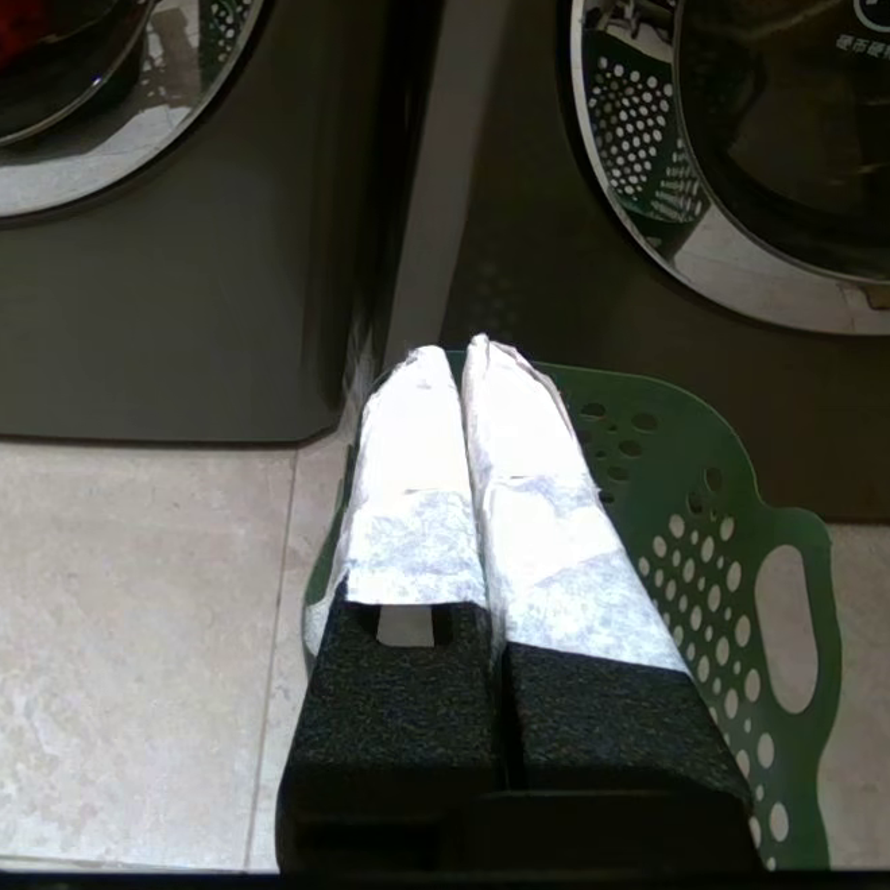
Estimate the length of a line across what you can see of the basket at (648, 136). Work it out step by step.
True size ~ 5.5 cm
Edges: (597, 151), (678, 129)
Apparent size = sqrt((678 - 597)**2 + (151 - 129)**2) = 84 px
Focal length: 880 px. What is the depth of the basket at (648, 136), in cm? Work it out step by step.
Distance = focal length * true size / apparent size = 880 * 5.5 / 84 = 57.6 cm
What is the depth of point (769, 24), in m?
0.538
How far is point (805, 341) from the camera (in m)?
0.750
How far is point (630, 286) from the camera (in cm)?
71.5
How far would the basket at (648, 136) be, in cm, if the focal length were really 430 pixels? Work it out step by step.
Distance = focal length * true size / apparent size = 430 * 5.5 / 84 = 28.2 cm
